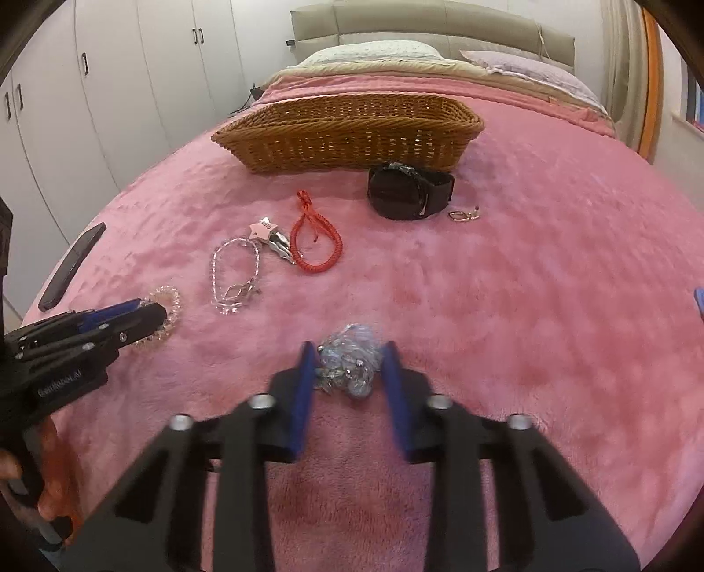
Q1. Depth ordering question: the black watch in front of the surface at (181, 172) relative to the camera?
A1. Yes

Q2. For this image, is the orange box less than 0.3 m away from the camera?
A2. I can't tell, because I don't see any orange box.

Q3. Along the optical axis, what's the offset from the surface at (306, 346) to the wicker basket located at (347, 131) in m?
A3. Around 0.096 m, I think.

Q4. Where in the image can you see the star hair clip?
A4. (270, 237)

